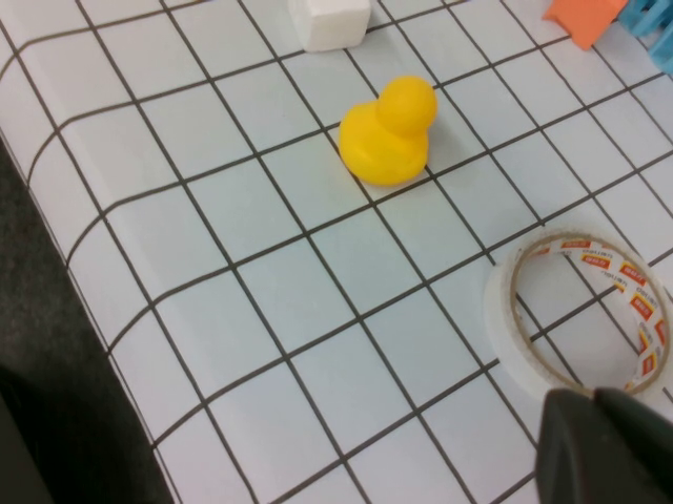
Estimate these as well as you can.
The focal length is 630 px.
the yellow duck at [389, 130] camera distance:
12.2in
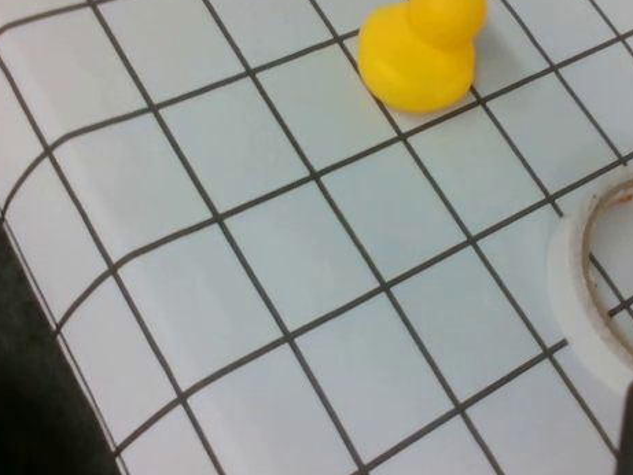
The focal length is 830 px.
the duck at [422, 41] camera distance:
12.0in
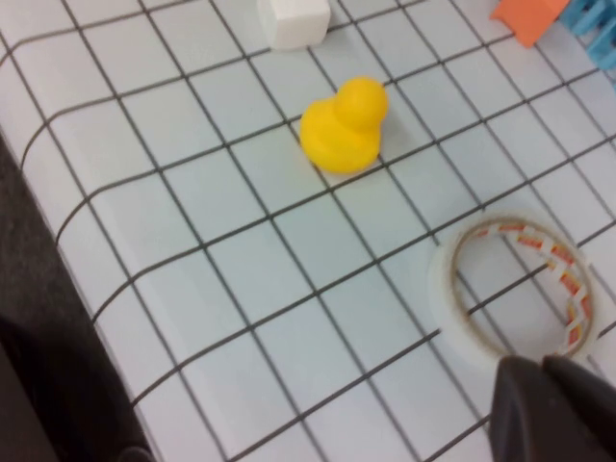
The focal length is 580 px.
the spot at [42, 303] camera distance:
43.0in
